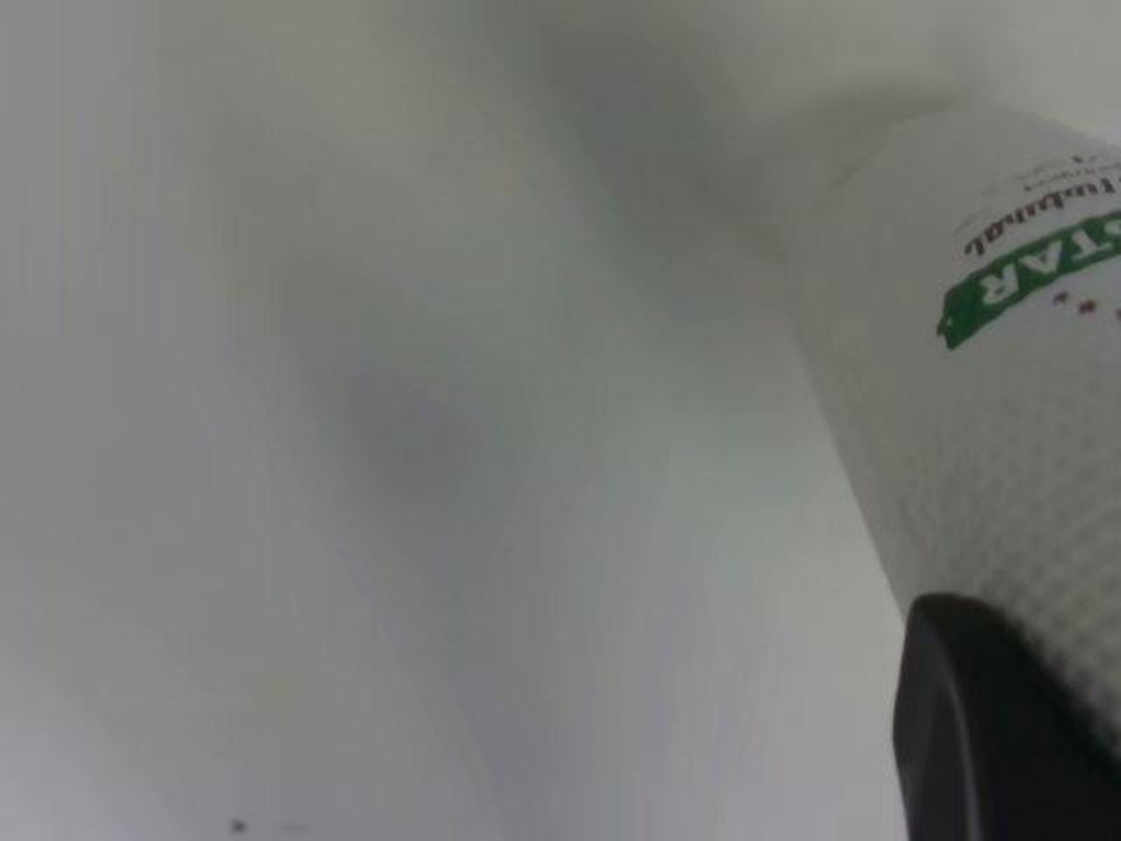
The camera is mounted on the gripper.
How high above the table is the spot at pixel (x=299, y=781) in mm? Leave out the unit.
0
